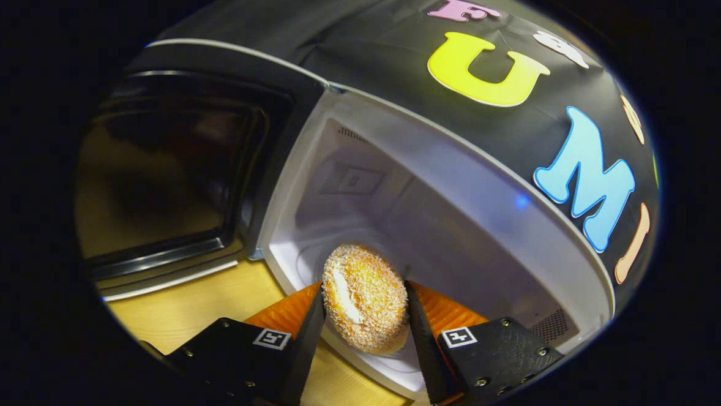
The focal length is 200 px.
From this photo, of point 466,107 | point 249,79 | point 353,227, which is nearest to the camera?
point 249,79

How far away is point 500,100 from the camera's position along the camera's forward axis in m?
0.320

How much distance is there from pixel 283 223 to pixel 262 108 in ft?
0.451

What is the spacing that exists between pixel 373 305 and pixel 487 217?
3.38 inches

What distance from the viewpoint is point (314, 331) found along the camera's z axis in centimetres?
8.7

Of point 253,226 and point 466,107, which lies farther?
point 466,107

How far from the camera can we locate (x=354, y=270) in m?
0.122

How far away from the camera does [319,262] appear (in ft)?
0.758

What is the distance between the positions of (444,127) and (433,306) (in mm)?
466

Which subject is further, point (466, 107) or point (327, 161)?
point (466, 107)

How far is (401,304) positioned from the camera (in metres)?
0.109

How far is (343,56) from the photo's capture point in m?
0.543

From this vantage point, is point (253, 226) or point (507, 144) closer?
point (253, 226)

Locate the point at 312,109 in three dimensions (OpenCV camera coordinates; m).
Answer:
(-0.039, -0.085, 0.138)

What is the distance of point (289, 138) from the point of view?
144 millimetres

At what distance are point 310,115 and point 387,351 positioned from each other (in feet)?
0.668

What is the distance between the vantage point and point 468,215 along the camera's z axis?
8.4 centimetres

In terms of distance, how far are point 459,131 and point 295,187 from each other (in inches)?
16.49

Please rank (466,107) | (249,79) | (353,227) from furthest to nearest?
(466,107), (353,227), (249,79)

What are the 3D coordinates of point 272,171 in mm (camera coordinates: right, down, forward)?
(-77, -31, 157)

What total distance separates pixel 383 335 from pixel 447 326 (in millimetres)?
42

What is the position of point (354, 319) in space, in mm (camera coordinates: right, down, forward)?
(-4, 79, 98)

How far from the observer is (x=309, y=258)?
0.754 ft
